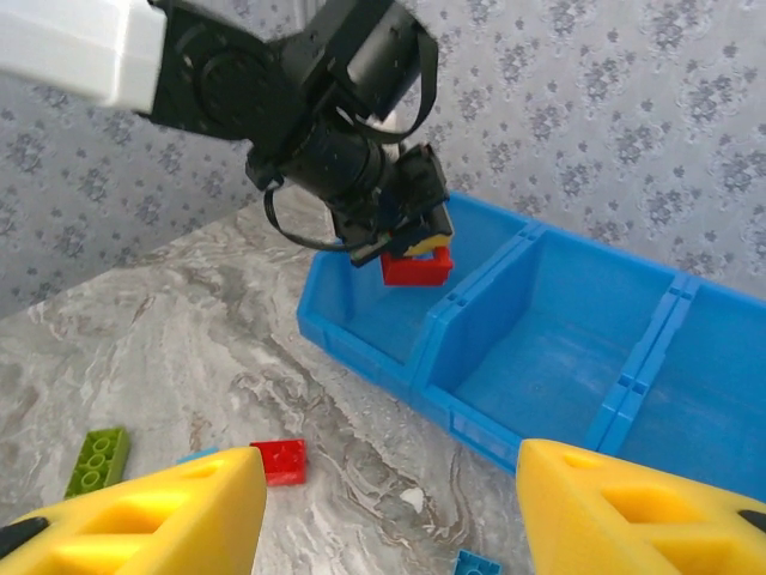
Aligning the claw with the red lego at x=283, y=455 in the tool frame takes 0.09 m left and 0.23 m down.
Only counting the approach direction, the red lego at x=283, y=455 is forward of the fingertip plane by 0.23 m.
